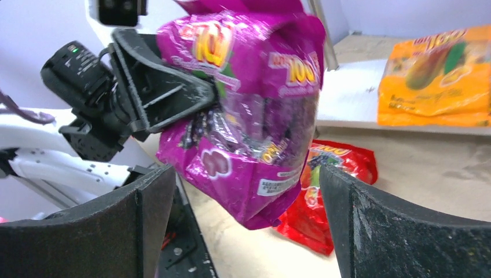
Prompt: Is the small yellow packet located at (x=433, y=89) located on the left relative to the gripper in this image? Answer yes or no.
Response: no

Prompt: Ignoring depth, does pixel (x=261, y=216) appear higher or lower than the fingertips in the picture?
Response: lower

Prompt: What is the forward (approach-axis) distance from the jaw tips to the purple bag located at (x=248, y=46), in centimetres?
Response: approx. 5.1 centimetres

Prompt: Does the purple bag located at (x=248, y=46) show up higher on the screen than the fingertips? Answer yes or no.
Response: yes

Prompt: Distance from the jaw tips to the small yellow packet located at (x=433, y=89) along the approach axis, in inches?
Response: approx. 7.5 inches

